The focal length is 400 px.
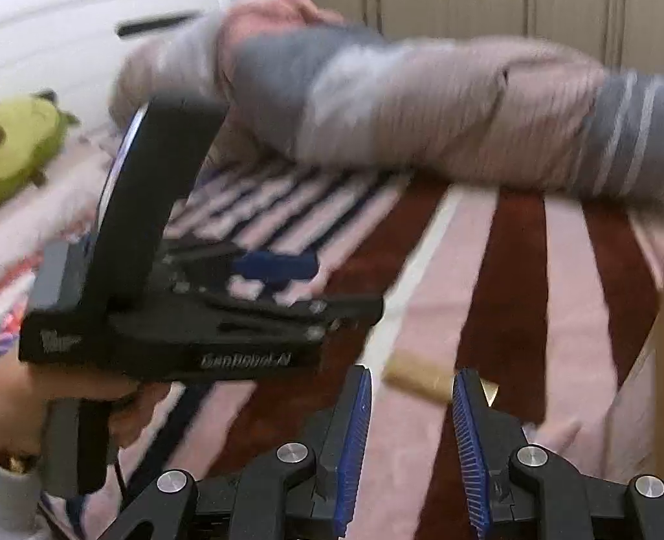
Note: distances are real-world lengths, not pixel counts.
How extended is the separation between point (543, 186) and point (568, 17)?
1.589m

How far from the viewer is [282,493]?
2.70 inches

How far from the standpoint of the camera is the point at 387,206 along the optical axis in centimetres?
58.1

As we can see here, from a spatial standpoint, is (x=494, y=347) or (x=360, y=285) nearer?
(x=494, y=347)

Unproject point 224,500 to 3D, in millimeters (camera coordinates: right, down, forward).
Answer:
(-24, 47, 71)

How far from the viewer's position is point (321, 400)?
296 millimetres

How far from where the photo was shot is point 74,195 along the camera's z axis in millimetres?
649

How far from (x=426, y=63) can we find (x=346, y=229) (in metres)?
0.290

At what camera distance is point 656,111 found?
0.375 metres

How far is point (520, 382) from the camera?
27.2cm

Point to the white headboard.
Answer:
[38, 25]

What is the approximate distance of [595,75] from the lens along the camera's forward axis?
1.468ft

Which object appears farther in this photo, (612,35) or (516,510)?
(612,35)

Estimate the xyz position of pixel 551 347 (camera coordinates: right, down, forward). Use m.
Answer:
(0.179, 0.065, 0.290)

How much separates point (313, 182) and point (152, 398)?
56.6 centimetres

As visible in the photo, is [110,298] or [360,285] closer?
[110,298]

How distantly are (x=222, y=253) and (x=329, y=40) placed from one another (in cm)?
61.4

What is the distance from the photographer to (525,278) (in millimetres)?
375
